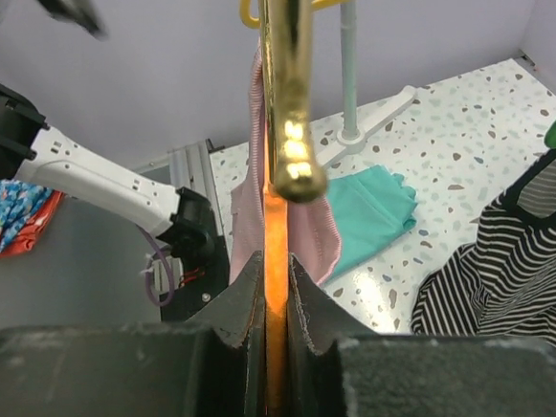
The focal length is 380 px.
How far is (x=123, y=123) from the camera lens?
2.513 ft

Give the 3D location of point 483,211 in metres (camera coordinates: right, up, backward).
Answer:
(0.210, -0.003, -0.381)

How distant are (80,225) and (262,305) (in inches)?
31.22

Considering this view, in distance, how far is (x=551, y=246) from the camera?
1.083 feet

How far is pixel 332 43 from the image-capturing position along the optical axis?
731mm

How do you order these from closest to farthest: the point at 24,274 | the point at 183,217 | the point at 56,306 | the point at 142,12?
the point at 183,217, the point at 142,12, the point at 56,306, the point at 24,274

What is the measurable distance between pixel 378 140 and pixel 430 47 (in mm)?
239

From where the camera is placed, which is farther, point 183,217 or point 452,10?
point 452,10

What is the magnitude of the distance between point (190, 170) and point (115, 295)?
294 mm

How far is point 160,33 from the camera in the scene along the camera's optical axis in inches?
25.44

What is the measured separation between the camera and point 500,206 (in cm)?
36.2

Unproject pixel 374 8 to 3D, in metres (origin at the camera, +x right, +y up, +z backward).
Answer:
(0.180, 0.373, -0.698)

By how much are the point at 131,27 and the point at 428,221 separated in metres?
0.594

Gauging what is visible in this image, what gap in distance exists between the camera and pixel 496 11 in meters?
0.762

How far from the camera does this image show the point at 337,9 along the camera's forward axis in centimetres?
68.1

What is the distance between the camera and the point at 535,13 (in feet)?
2.550

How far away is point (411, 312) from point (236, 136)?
1.735 ft

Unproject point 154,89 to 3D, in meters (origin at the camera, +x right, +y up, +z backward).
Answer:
(-0.237, 0.229, -0.724)

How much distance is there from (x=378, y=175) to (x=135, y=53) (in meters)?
0.480

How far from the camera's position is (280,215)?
0.110m

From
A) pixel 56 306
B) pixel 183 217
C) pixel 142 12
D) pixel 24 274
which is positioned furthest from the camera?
pixel 24 274

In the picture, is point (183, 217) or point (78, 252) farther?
point (78, 252)

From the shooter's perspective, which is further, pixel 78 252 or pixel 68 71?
pixel 78 252
